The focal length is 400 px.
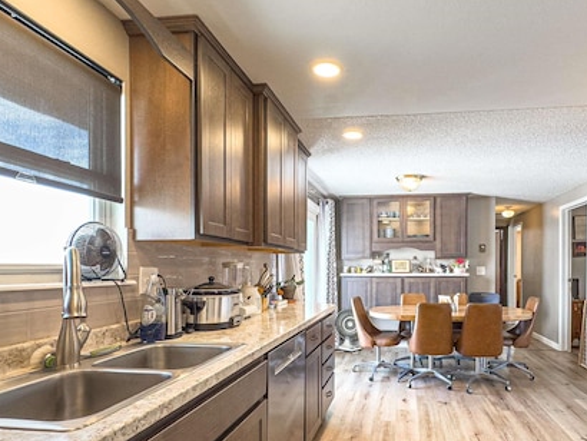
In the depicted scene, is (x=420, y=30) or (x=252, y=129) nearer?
(x=420, y=30)

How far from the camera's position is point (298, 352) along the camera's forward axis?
84.2 inches

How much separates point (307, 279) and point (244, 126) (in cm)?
331

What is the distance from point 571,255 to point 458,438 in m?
3.94

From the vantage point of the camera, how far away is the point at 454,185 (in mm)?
5307

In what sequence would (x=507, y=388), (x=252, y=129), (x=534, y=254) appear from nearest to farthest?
(x=252, y=129)
(x=507, y=388)
(x=534, y=254)

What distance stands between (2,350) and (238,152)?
4.73 feet

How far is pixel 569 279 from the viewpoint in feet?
16.6

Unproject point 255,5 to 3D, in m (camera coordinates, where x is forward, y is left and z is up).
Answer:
(1.81, 0.14, 0.88)

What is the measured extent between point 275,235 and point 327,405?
4.29ft

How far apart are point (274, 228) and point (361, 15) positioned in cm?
141

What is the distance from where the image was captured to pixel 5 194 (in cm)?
153

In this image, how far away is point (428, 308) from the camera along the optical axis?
3.63 m

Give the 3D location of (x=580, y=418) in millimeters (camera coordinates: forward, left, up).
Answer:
(2778, -2267, -1562)

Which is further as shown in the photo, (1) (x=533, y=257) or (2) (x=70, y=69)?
(1) (x=533, y=257)

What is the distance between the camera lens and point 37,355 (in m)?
1.39

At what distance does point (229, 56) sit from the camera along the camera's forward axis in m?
2.24

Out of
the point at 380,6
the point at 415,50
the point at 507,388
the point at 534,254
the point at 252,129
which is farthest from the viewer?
the point at 534,254

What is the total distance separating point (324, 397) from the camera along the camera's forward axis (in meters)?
2.75

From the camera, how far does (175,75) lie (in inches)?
77.9

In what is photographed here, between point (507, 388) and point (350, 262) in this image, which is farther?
point (350, 262)

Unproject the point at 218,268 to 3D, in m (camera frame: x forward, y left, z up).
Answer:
(2.76, 0.48, -0.33)

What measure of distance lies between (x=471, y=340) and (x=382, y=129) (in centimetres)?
215
